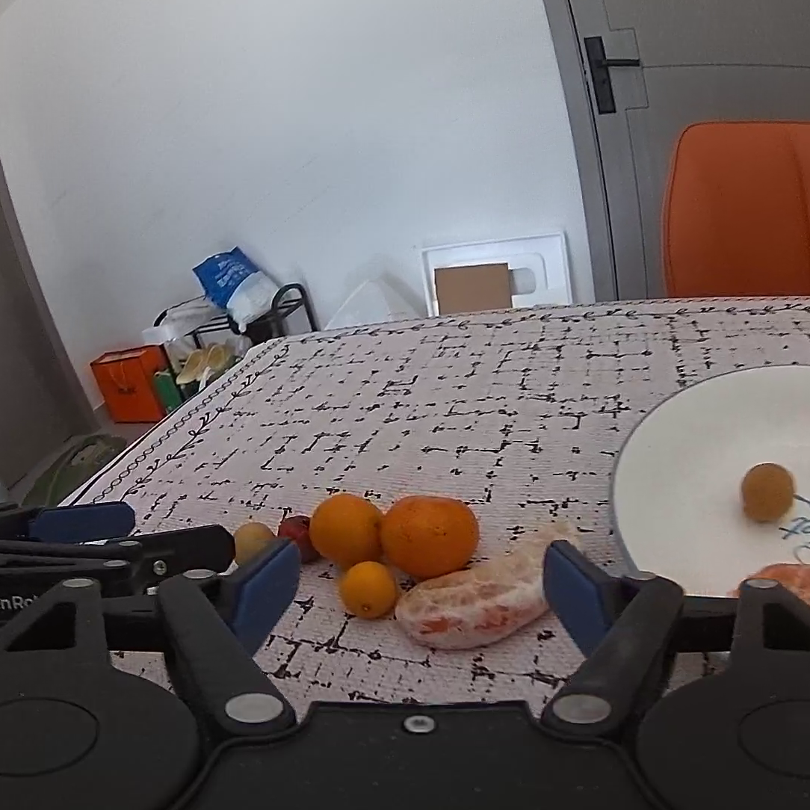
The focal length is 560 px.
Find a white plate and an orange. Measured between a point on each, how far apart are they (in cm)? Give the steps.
White plate: at (684, 526), depth ≈ 21.9 cm
Orange: at (430, 536), depth ≈ 23.2 cm
Offset across the image ≈ 11.0 cm
Depth offset = 23.2 − 21.9 = 1.3 cm
Straight-line distance = √(offset across the image² + depth offset²) = √(11.0² + 1.3²) = 11.1 cm
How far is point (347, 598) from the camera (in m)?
0.229
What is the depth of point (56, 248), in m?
2.200
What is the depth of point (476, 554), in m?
0.256
